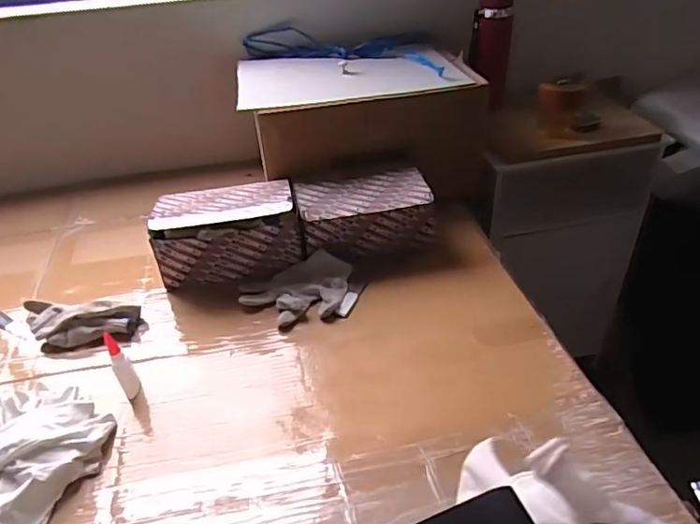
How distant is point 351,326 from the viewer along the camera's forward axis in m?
0.852

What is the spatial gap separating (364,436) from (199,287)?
0.425 meters

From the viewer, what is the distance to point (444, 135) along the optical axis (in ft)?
3.678

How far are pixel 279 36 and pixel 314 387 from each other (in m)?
0.833

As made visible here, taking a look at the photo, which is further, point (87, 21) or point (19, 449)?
point (87, 21)

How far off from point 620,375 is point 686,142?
0.661 metres

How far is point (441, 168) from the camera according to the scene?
115.2 centimetres

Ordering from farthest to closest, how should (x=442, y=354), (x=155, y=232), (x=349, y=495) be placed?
1. (x=155, y=232)
2. (x=442, y=354)
3. (x=349, y=495)

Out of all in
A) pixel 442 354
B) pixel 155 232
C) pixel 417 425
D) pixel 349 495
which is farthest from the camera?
pixel 155 232

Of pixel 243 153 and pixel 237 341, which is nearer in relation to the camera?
pixel 237 341

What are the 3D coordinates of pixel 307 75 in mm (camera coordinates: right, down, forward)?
(-85, -375, 1102)

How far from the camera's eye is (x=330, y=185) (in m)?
1.028

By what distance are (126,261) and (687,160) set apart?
1.267 metres

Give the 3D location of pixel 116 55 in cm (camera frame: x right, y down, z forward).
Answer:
(-57.8, -51.1, 135.9)

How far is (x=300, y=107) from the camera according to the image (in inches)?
40.38

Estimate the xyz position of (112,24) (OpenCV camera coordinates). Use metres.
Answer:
(-0.569, -0.569, 1.315)

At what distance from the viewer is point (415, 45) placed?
1.217m

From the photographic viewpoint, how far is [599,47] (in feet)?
5.248

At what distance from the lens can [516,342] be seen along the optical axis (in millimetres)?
796

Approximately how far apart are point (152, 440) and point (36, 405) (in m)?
0.150

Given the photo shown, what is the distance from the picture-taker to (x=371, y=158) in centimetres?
116.4

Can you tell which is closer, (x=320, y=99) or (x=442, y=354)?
(x=442, y=354)

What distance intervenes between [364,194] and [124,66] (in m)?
0.800
